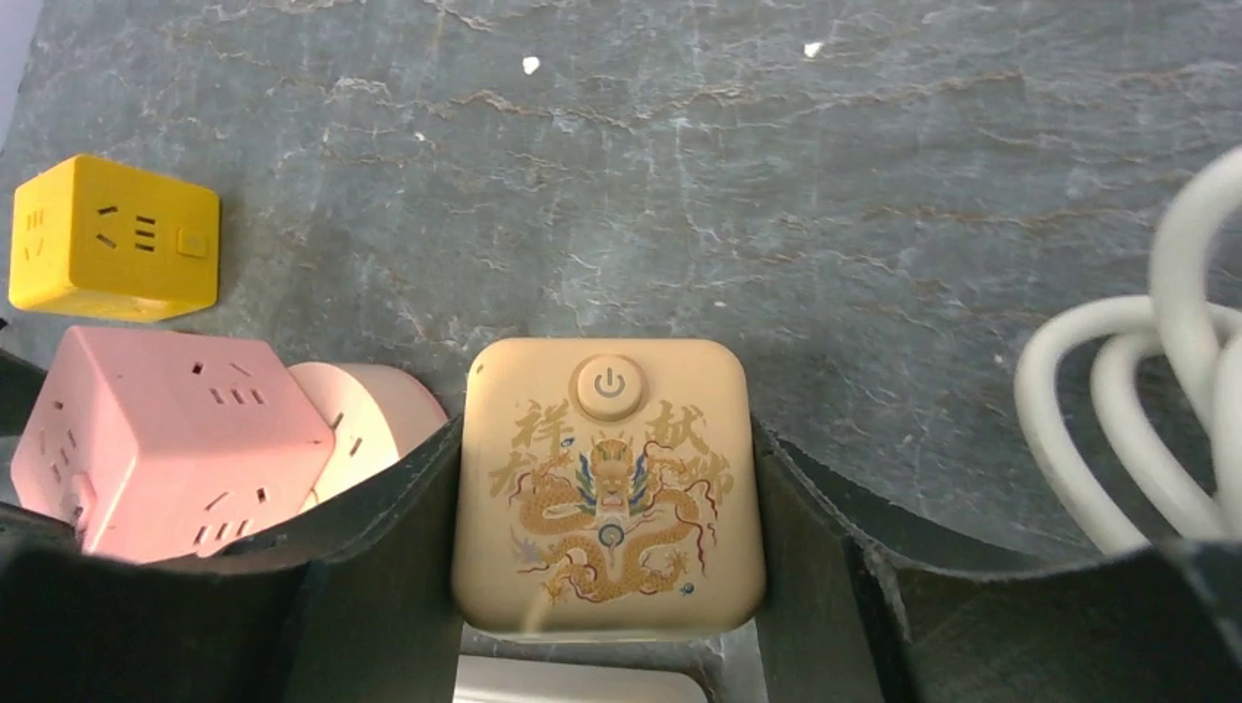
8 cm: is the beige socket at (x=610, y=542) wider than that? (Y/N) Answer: N.
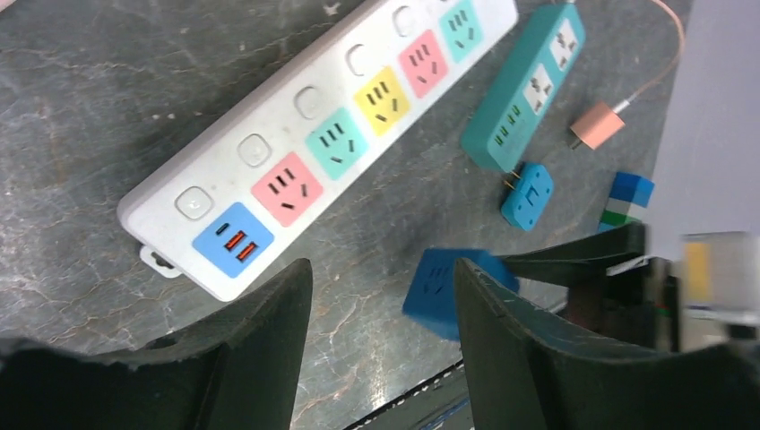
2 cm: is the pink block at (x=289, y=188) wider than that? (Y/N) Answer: Y.
